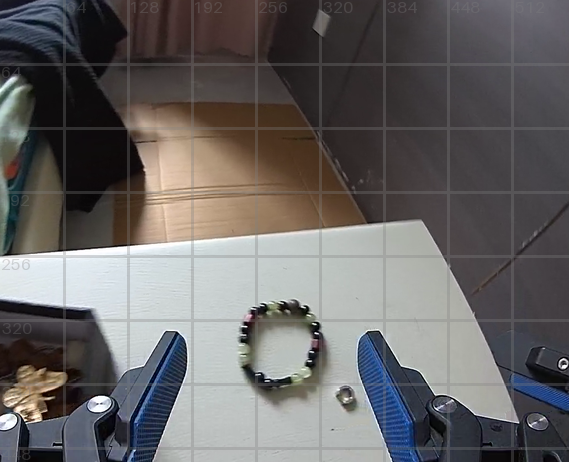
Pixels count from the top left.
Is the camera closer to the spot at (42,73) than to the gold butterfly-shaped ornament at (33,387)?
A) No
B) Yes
A

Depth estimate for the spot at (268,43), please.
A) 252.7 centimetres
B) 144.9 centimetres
B

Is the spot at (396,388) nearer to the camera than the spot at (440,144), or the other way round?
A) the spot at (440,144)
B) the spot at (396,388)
B

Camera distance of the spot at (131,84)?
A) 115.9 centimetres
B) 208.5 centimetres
A

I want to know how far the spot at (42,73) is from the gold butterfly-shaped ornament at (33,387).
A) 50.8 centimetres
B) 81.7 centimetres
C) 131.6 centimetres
A

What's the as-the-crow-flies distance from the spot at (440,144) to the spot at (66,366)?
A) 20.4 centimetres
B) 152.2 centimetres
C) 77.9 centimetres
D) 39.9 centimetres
C

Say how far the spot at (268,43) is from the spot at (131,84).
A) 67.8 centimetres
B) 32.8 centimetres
A

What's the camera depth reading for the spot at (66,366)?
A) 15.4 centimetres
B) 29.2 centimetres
A

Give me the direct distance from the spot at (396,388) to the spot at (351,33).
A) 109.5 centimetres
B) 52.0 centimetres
A

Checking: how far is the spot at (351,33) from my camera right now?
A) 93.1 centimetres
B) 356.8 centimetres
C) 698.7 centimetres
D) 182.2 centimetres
A

